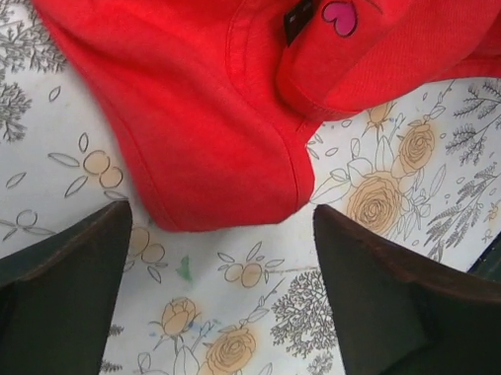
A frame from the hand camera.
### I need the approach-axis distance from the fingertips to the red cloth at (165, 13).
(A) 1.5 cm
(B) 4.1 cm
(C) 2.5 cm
(B)

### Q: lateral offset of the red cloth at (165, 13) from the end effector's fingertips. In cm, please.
left 1.9 cm

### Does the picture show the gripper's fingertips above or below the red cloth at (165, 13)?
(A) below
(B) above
(A)

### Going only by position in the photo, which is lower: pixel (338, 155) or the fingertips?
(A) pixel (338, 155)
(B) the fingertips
(B)

